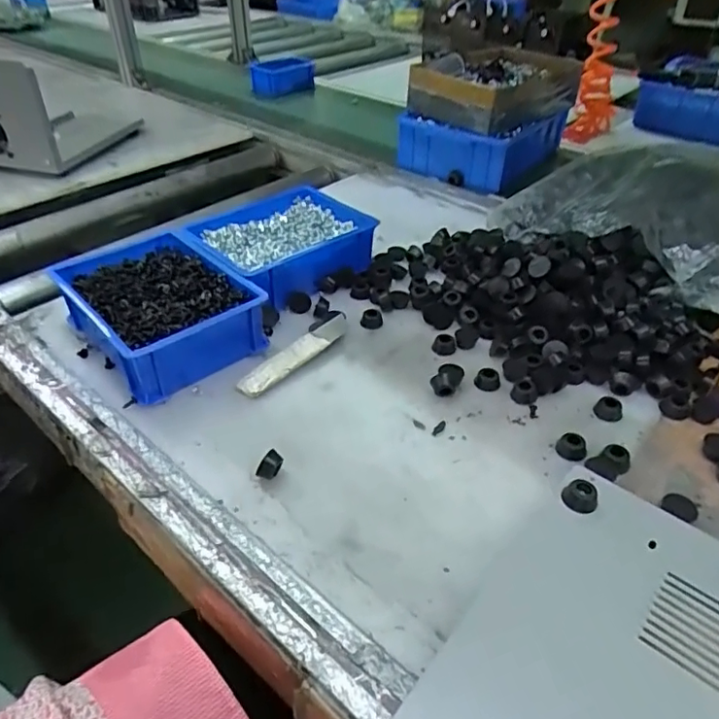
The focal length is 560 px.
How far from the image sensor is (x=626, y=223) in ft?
2.055

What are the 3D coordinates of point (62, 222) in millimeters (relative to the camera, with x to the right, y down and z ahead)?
(-465, -214, 876)

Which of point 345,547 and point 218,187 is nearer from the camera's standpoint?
point 345,547

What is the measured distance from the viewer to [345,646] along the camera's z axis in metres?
0.348

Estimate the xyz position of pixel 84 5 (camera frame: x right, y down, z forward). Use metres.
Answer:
(-1.018, -1.309, 2.065)

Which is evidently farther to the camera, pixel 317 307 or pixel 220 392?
pixel 317 307

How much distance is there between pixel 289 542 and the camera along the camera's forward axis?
410mm

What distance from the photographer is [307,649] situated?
346mm

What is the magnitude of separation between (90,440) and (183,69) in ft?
4.426

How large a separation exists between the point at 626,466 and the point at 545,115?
669 mm

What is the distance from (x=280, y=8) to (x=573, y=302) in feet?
7.266

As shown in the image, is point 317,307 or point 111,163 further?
point 111,163

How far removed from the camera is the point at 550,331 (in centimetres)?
56.2

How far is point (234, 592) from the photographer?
1.232 feet

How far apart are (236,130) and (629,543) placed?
109.4 cm

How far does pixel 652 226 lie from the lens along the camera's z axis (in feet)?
2.055

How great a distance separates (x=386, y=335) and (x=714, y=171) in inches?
17.25

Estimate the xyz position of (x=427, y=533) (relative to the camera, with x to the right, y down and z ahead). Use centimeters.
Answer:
(5.0, 12.8, 41.1)

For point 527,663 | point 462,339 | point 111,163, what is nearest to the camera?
point 527,663

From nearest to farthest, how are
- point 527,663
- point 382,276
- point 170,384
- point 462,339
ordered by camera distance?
point 527,663 < point 170,384 < point 462,339 < point 382,276

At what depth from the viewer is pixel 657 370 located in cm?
52.2

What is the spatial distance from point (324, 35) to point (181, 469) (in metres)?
2.060

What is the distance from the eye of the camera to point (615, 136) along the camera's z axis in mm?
1130
